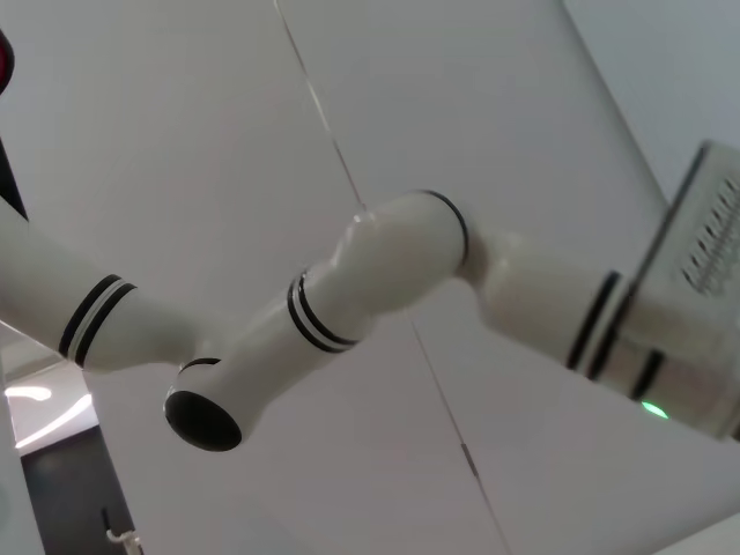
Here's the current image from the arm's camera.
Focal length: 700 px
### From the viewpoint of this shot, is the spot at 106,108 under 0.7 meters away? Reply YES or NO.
NO

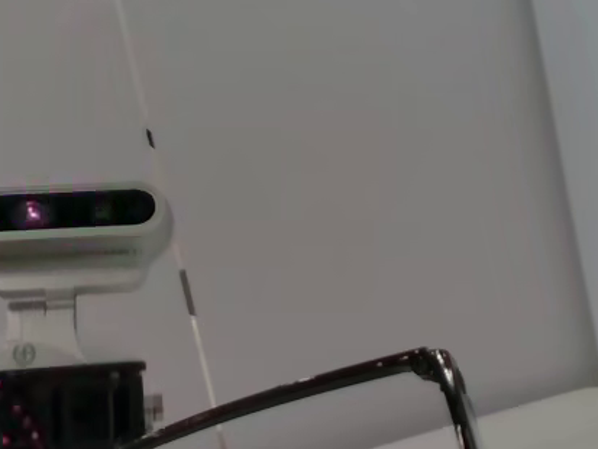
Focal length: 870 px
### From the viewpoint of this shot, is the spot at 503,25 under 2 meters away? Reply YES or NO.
YES

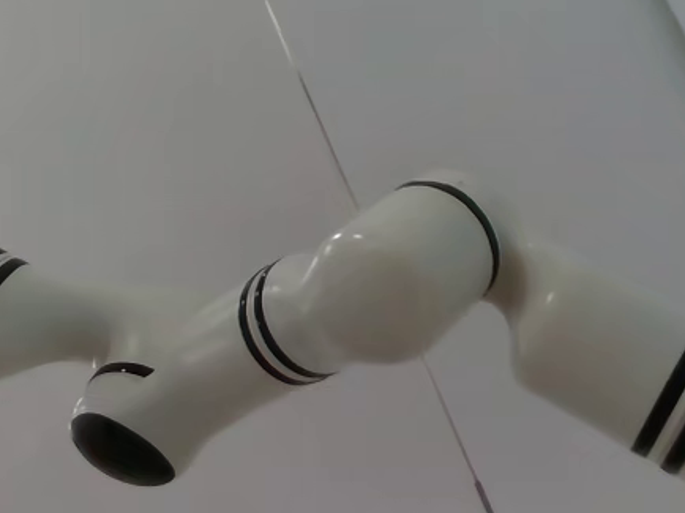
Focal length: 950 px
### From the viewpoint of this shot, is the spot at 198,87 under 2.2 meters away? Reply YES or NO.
YES

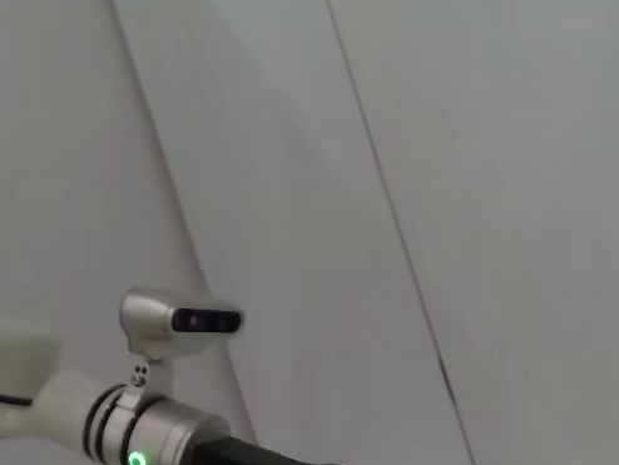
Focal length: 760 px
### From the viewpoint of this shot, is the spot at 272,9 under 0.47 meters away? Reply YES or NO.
NO

